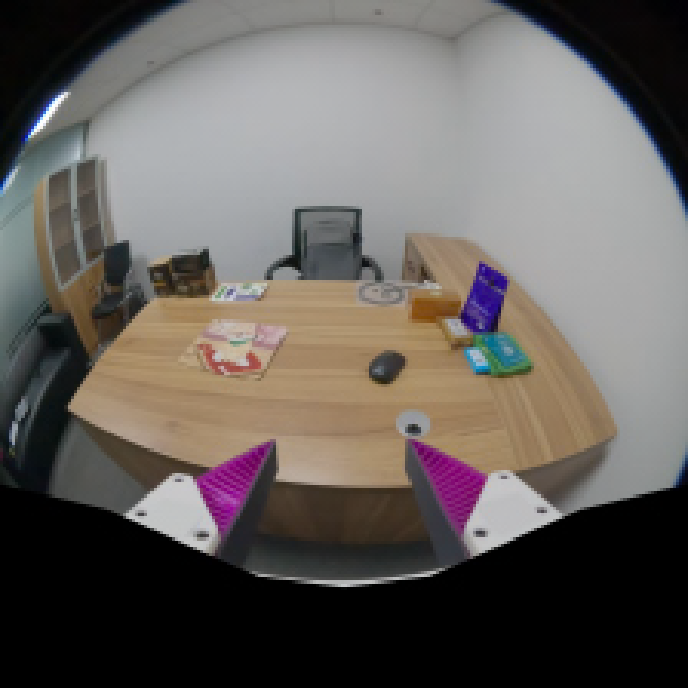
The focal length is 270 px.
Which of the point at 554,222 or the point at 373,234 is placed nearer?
the point at 554,222

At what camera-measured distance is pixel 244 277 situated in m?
2.153

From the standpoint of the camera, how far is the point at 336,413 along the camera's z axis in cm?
52.2

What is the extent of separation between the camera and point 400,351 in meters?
0.673

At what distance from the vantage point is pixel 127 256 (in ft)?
5.331

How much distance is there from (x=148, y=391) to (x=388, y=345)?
0.633 m

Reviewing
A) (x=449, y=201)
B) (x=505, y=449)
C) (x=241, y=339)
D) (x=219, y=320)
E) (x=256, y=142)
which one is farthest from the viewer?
(x=449, y=201)

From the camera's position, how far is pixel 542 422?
47.3 cm

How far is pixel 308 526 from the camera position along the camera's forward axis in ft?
2.183

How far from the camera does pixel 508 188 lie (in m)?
1.023

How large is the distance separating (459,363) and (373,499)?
1.271 feet

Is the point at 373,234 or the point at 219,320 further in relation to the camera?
the point at 373,234

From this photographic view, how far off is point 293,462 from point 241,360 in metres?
0.305

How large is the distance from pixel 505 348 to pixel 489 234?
1038mm

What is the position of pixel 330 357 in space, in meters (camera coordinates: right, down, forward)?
(-0.034, 0.036, 0.649)

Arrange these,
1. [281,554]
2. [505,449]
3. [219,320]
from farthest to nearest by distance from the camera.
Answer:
[281,554], [219,320], [505,449]

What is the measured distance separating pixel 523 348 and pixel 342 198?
5.317 feet

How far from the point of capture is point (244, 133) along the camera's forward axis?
4.614 feet

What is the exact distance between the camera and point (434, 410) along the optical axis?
20.67 inches

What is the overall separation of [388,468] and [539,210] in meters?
1.164

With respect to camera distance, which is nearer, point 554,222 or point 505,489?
point 505,489

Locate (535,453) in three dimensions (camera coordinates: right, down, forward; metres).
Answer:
(0.398, 0.229, 0.414)

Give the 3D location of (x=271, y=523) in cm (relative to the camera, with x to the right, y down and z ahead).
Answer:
(-23.7, 59.0, 70.6)
